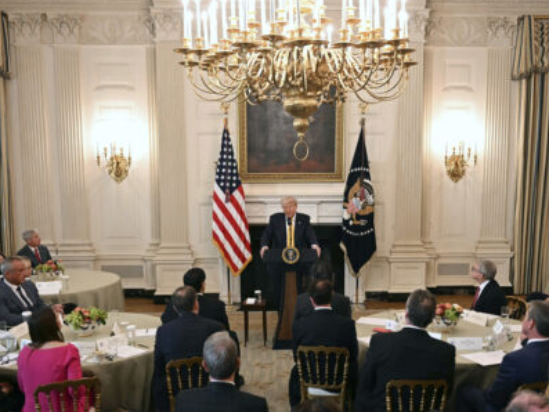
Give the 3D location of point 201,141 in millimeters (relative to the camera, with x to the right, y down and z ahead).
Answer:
(-1063, -931, 8305)

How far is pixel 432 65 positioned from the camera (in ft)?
27.4

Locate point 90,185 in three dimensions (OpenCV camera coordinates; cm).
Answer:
(-274, -29, 854)

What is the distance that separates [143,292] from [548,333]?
6478 millimetres

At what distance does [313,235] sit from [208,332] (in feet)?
10.8

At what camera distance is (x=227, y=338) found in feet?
9.47

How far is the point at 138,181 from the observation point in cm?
853

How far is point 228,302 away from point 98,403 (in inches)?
190

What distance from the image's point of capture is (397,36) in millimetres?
3625

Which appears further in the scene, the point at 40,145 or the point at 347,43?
the point at 40,145

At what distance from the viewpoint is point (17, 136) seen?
27.7ft

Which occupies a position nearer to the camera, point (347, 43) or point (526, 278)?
point (347, 43)

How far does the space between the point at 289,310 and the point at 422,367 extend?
3.17 meters

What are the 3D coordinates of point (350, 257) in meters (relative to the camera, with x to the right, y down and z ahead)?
(1.09, 0.74, 8.05)

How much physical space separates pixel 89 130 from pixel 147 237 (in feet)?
5.83

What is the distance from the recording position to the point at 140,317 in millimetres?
5273

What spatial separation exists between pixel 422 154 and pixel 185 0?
5.21m

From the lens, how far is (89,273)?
23.7 ft

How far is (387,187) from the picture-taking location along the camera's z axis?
8311 mm

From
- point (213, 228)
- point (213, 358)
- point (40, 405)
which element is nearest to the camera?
point (213, 358)

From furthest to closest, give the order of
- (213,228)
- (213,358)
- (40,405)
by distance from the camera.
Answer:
1. (213,228)
2. (40,405)
3. (213,358)

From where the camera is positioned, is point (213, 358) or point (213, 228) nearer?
point (213, 358)

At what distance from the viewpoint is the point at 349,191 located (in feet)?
26.1
